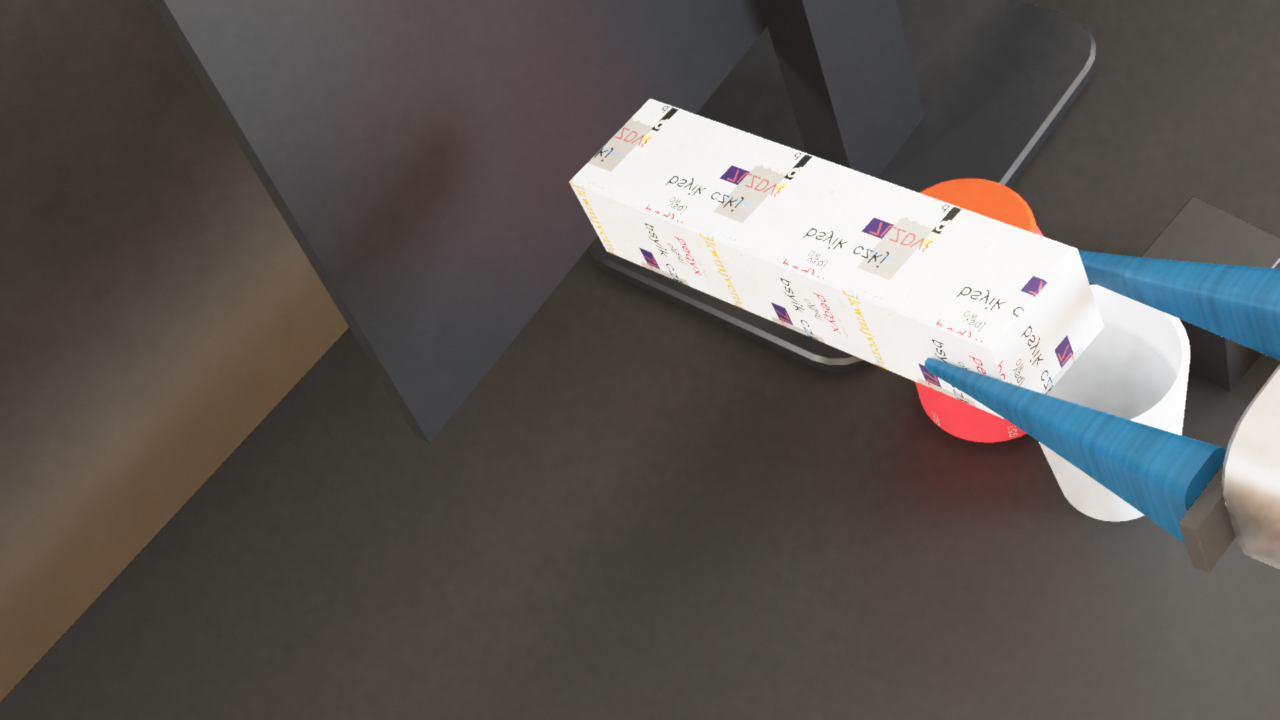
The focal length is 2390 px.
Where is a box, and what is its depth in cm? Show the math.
Location: (838, 253)
Edges: (803, 333), (869, 176)
Size in pixels = √((869 - 803)² + (333 - 176)²) = 170 px
True size ≈ 5.5 cm
Distance = focal length · true size / size in pixels = 2390 · 5.5 / 170 = 77.3 cm
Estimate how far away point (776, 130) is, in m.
1.137
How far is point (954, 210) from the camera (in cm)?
74.3
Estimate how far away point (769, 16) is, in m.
1.018
